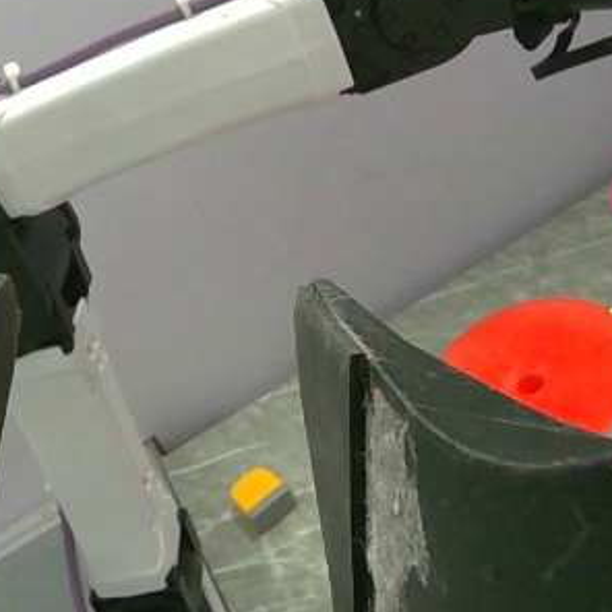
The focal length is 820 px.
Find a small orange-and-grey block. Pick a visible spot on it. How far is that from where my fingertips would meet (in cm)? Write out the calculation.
Where the fingertips would meet: at (170, 286), depth ~ 14.9 cm
Small orange-and-grey block: at (261, 499), depth ~ 71.2 cm
Forward = object depth - fingertip depth = 71.2 - 14.9 = 56.3 cm
Right of the fingertips ~ 6.8 cm
Down from the fingertips ~ 25.1 cm
Total distance = sqrt(forward**2 + right**2 + down**2) = sqrt(56.3**2 + 6.8**2 + 25.1**2) = 62.0 cm
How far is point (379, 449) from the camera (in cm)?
9.0
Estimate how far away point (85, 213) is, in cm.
78.1
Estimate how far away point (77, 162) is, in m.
0.388
